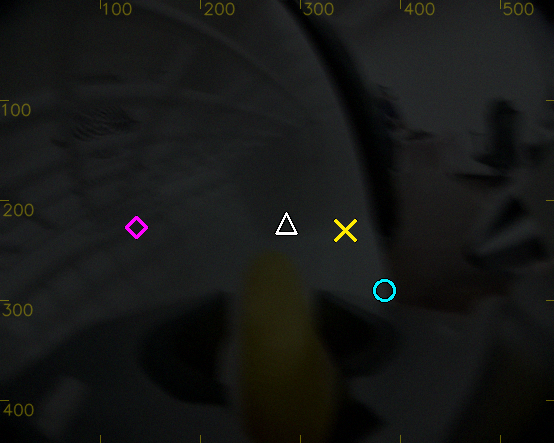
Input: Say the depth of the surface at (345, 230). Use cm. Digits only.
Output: 21.8
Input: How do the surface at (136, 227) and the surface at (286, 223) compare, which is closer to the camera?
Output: surface at (136, 227)
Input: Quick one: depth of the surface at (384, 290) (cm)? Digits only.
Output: 11.4
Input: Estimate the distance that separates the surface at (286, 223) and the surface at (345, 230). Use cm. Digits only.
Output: 9.8
